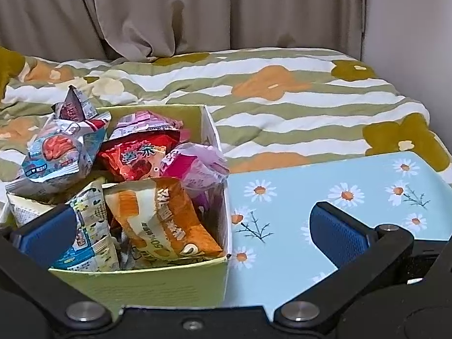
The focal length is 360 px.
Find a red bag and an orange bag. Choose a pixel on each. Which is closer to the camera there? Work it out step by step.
Red bag: pixel (136, 158), depth ≈ 41.2 cm
Orange bag: pixel (166, 215), depth ≈ 32.3 cm
Comparison: 32.3 < 41.2
Answer: orange bag
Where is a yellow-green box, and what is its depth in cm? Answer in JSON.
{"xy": [151, 279], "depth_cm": 31.9}
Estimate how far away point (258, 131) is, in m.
1.032
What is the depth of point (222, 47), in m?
1.653
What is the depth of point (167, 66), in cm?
140.6
